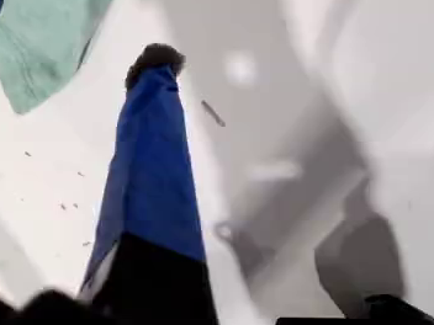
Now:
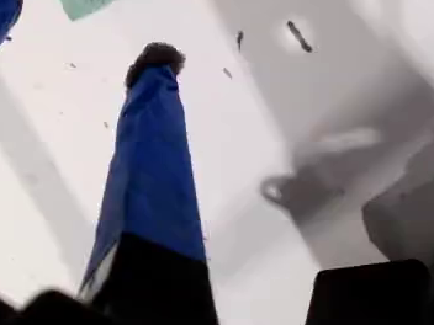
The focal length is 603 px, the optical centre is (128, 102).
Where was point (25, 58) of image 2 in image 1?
out of view
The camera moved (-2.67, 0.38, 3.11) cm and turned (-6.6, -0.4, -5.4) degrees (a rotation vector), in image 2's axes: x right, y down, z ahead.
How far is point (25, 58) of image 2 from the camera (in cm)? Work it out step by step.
Same point in image 1: out of view, so can't triangulate
Estimated depth ≈ 31.7 cm
